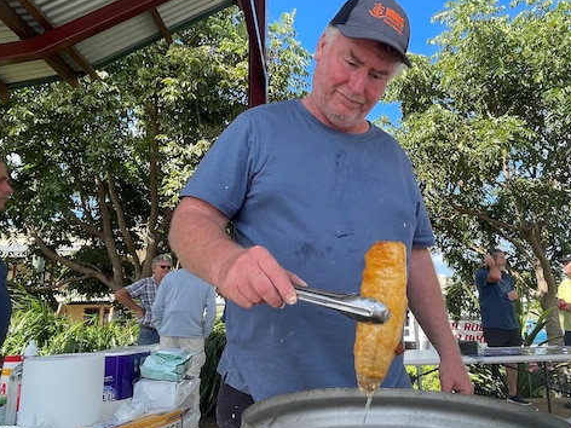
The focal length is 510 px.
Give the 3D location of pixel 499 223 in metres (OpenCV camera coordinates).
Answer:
(4.96, 0.22, 11.53)

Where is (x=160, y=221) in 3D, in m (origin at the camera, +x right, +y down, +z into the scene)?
(-2.75, 0.19, 11.62)

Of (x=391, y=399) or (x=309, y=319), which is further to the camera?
(x=309, y=319)

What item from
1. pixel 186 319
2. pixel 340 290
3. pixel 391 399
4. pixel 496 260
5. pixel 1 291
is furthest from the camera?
pixel 496 260

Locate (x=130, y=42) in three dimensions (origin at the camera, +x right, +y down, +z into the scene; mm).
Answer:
(-1372, -1519, 4751)

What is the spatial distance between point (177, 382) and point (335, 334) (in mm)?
919

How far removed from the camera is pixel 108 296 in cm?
1411

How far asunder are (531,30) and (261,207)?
11724 mm

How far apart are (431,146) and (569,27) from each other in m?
3.96

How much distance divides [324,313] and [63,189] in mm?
9631

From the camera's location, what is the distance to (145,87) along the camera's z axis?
33.3 ft

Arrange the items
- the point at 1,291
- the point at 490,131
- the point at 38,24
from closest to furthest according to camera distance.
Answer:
the point at 1,291, the point at 38,24, the point at 490,131

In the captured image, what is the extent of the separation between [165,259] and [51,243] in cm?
623

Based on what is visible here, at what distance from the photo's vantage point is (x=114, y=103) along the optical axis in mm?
9847

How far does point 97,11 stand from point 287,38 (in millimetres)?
7750

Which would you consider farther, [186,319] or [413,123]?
[413,123]

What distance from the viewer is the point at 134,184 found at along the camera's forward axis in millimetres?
11505

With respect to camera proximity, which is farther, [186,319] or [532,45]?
[532,45]

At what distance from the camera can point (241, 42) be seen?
34.4 feet

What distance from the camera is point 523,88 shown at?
36.8 feet

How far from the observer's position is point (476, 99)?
1160 cm

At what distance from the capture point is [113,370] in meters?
2.04

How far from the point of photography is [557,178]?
440 inches
